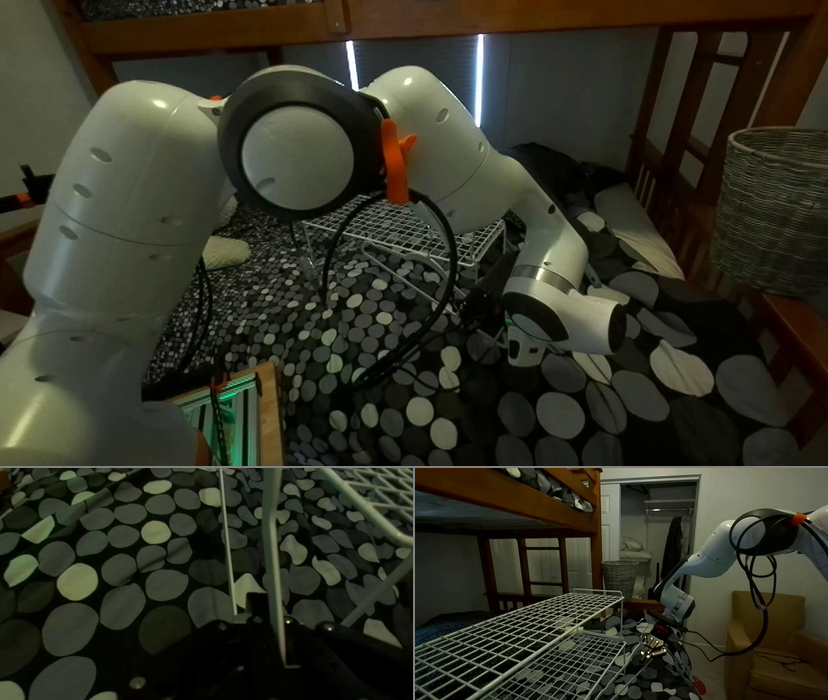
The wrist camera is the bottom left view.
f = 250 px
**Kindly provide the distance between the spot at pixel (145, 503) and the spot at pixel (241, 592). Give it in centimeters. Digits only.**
19.9

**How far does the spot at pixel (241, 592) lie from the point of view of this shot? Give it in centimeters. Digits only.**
29.0

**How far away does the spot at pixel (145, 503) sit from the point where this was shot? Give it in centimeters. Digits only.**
36.9

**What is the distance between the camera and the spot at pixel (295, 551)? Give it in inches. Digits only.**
14.7

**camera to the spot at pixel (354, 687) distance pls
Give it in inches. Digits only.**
2.9

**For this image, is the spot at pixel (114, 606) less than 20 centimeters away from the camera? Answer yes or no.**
No

